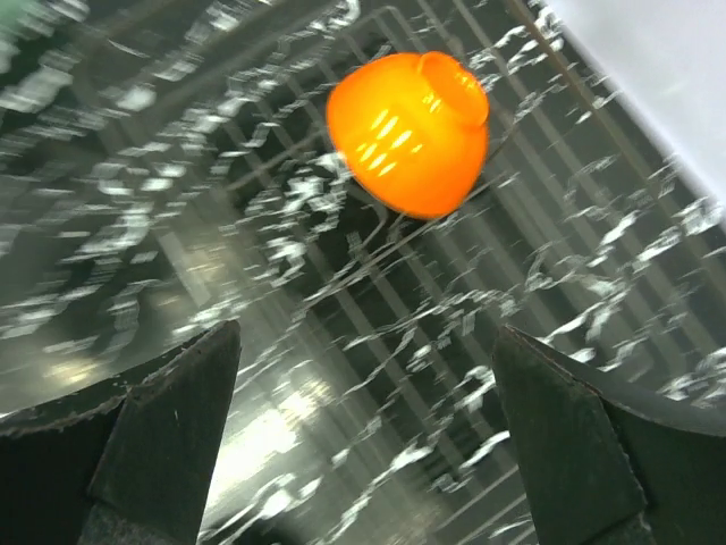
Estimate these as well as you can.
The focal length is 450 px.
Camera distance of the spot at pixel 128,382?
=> 0.095 m
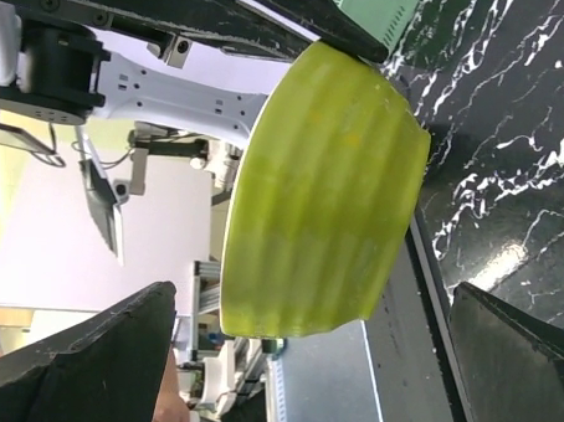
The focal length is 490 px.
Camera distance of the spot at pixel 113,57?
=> 0.512 m
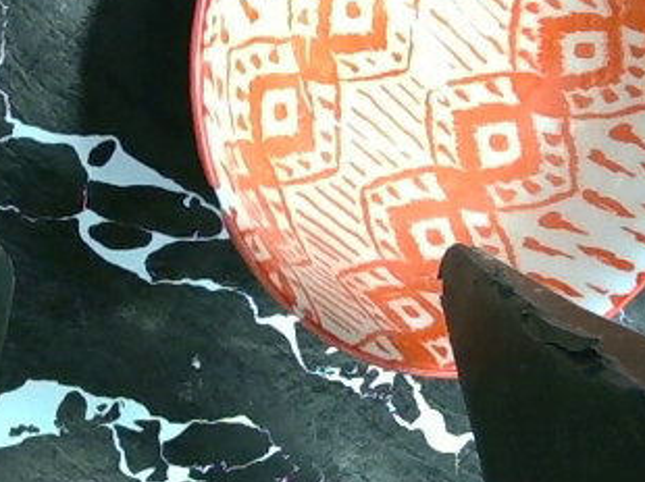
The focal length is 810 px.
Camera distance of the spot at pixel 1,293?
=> 0.141 m
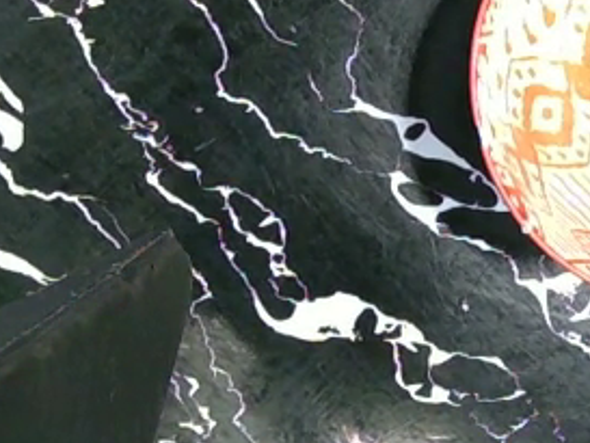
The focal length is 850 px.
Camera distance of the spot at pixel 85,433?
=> 0.114 m
